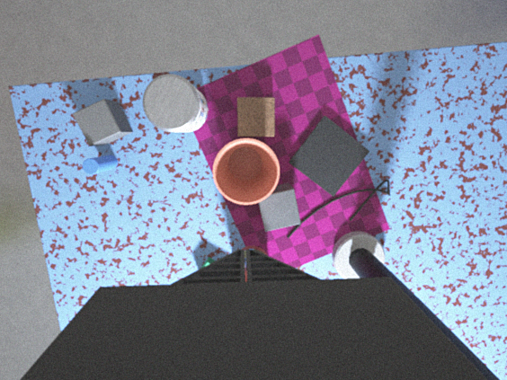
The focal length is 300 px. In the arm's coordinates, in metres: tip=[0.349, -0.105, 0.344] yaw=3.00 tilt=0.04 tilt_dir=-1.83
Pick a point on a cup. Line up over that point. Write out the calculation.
Cup: pixel (245, 171)
Where the gripper would land: (242, 170)
Error right in the image: about 0.006 m
Error up in the image: about -0.001 m
Image right, in the arm's axes = (cos(yaw), sin(yaw)) = (cos(3.00), sin(3.00)) = (-0.990, 0.141)
Image up, in the arm's axes = (-sin(yaw), cos(yaw)) = (-0.141, -0.990)
Move = error right * image right + error up * image up = 0.006 * (-0.990, 0.141) + (-0.001) * (-0.141, -0.990) = (-0.006, 0.002) m
New position = tip + move = (0.349, -0.105) + (-0.006, 0.002) = (0.343, -0.103) m
Distance to move = sqrt((-0.006)^2 + 0.002^2) = 0.006 m
Lined up to begin with (within 0.02 m)? 0.006 < 0.02, so yes
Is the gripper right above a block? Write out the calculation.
Block: pixel (280, 208)
Where the gripper would land: (242, 170)
Error right in the image: about 0.057 m
Error up in the image: about -0.055 m
Image right, in the arm's axes = (cos(yaw), sin(yaw)) = (cos(3.00), sin(3.00)) = (-0.990, 0.141)
Image up, in the arm's axes = (-sin(yaw), cos(yaw)) = (-0.141, -0.990)
Move = error right * image right + error up * image up = 0.057 * (-0.990, 0.141) + (-0.055) * (-0.141, -0.990) = (-0.049, 0.062) m
New position = tip + move = (0.349, -0.105) + (-0.049, 0.062) = (0.300, -0.043) m
Distance to move = sqrt((-0.049)^2 + 0.062^2) = 0.079 m
Lined up (within 0.02 m)? 0.079 >= 0.02, so no
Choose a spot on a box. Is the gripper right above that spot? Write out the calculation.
Box: pixel (255, 116)
Where the gripper would land: (242, 170)
Error right in the image: about 0.025 m
Error up in the image: about 0.089 m
Image right, in the arm's axes = (cos(yaw), sin(yaw)) = (cos(3.00), sin(3.00)) = (-0.990, 0.141)
Image up, in the arm's axes = (-sin(yaw), cos(yaw)) = (-0.141, -0.990)
Move = error right * image right + error up * image up = 0.025 * (-0.990, 0.141) + 0.089 * (-0.141, -0.990) = (-0.037, -0.085) m
New position = tip + move = (0.349, -0.105) + (-0.037, -0.085) = (0.312, -0.190) m
Distance to move = sqrt((-0.037)^2 + (-0.085)^2) = 0.093 m
Lined up (within 0.02 m)? 0.093 >= 0.02, so no
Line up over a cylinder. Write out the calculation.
Cylinder: pixel (99, 164)
Where the gripper would land: (242, 170)
Error right in the image: about -0.210 m
Error up in the image: about 0.024 m
Image right, in the arm's axes = (cos(yaw), sin(yaw)) = (cos(3.00), sin(3.00)) = (-0.990, 0.141)
Image up, in the arm's axes = (-sin(yaw), cos(yaw)) = (-0.141, -0.990)
Move = error right * image right + error up * image up = -0.210 * (-0.990, 0.141) + 0.024 * (-0.141, -0.990) = (0.205, -0.053) m
New position = tip + move = (0.349, -0.105) + (0.205, -0.053) = (0.554, -0.158) m
Distance to move = sqrt(0.205^2 + (-0.053)^2) = 0.212 m
Lined up to begin with (within 0.02 m)? 0.212 >= 0.02, so no
